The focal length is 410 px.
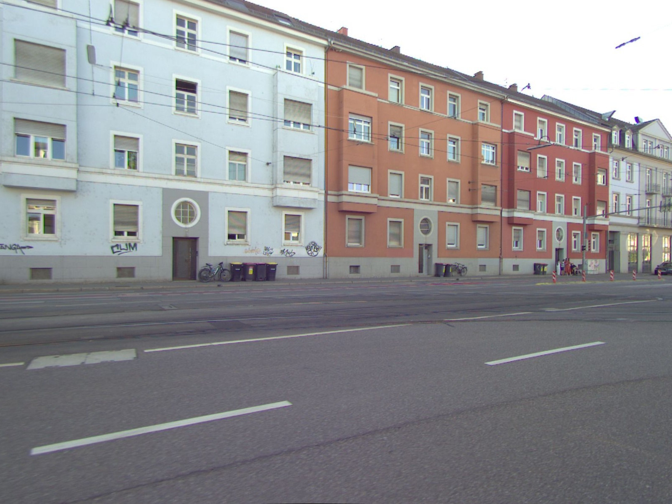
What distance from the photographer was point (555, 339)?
283 inches

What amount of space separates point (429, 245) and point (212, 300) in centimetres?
2316

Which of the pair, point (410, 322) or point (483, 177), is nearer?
point (410, 322)

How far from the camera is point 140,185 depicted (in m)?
21.2

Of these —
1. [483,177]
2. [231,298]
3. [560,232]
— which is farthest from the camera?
[560,232]

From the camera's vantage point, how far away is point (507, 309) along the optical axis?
443 inches

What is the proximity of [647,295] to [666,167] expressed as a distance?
52.2 metres

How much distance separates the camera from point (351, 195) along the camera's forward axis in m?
27.9

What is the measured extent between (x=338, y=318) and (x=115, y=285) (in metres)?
14.5

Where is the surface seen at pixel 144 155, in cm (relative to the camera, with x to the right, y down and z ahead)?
(-1009, -490, 2136)

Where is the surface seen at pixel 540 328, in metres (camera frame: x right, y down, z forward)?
(3.94, 1.43, 8.17)

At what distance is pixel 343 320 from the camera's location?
8843 millimetres

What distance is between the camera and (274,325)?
804 cm

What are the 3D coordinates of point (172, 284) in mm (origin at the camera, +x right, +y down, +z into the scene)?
(-8262, 1557, 20527)

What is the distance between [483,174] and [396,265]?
1143 centimetres

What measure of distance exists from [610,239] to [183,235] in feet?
157

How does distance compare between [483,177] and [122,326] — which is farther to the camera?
[483,177]

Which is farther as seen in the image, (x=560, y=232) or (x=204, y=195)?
(x=560, y=232)

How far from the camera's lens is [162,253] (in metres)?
21.8

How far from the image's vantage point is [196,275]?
74.4 feet

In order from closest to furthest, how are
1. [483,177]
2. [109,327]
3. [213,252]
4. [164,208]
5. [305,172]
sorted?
[109,327] → [164,208] → [213,252] → [305,172] → [483,177]

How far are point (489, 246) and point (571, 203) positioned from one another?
46.1ft

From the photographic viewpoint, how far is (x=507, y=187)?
123 ft
